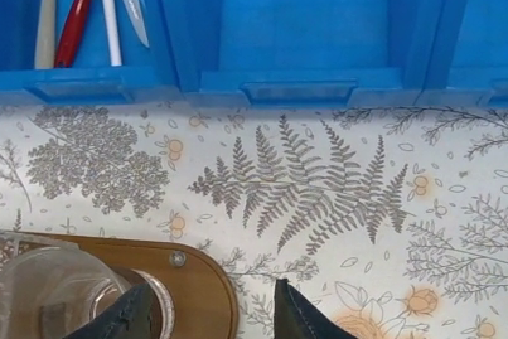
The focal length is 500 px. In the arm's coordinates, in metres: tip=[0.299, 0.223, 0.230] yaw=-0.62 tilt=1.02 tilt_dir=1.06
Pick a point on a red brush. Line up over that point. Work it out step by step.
Red brush: pixel (77, 18)
Spot straight below the gripper: (269, 297)
Gap right in the picture ≈ -0.145 m
Gap up in the picture ≈ 0.218 m
Picture right, in the arm's axes = (cos(yaw), sin(yaw)) = (cos(-0.62), sin(-0.62)) = (0.814, -0.581)
Picture up, in the arm's axes = (-sin(yaw), cos(yaw)) = (0.581, 0.814)
Move = gap right · picture right + gap up · picture up = -0.145 · (0.814, -0.581) + 0.218 · (0.581, 0.814) = (0.009, 0.262) m
Goal = tip + move = (0.299, 0.223) + (0.009, 0.262) = (0.308, 0.485) m
Length of the move = √(0.009² + 0.262²) = 0.262 m
Lined up to begin with (within 0.02 m)? 0.262 ≥ 0.02, so no
